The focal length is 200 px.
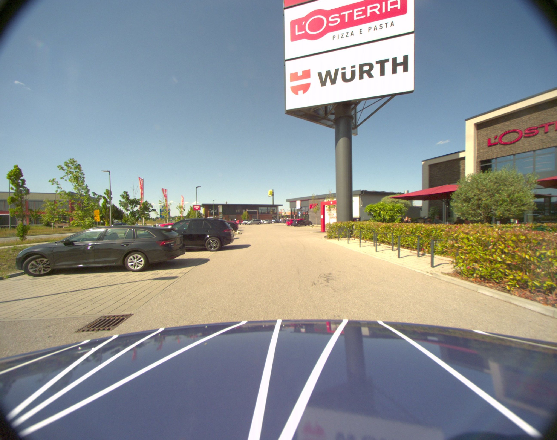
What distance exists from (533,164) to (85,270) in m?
25.8

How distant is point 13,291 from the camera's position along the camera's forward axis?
4.97 meters

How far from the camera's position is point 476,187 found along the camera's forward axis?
6.08 metres

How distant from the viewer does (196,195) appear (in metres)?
23.5

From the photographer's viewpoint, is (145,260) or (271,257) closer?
(145,260)

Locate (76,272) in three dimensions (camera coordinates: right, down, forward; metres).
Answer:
(-7.03, 1.76, 6.77)

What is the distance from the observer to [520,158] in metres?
14.5

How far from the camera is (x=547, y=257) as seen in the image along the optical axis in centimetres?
309

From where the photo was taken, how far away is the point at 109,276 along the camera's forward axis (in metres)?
6.31

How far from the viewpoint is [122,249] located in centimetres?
601

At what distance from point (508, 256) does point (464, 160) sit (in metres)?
19.3

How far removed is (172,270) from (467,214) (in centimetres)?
1002

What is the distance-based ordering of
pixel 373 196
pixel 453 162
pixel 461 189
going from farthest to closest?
pixel 373 196 → pixel 453 162 → pixel 461 189

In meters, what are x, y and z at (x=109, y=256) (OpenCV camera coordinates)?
(-5.22, 1.05, 5.98)

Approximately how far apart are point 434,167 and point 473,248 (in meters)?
19.9

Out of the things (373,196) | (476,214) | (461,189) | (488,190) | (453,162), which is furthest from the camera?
(373,196)

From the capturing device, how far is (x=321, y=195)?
39407 mm

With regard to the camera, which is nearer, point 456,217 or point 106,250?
point 106,250

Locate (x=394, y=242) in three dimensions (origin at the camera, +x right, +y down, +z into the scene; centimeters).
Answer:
(534, 93, 915)

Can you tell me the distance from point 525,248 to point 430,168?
67.6ft

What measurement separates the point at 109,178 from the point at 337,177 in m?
23.5

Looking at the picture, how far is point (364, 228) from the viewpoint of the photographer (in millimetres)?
11774
